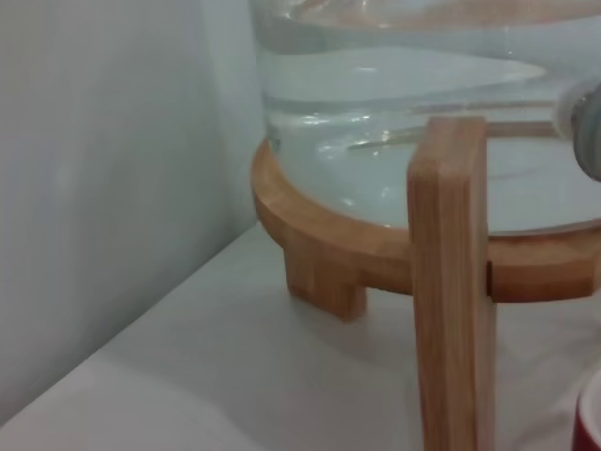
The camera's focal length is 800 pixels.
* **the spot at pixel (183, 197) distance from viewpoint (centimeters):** 41
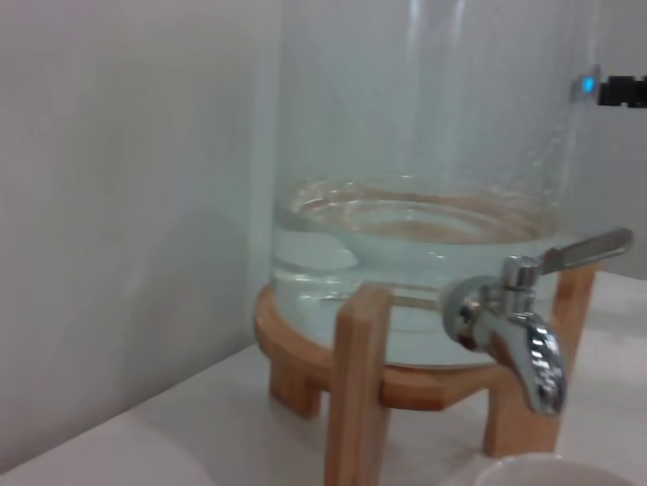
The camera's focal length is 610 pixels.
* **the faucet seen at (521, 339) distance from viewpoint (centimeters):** 24
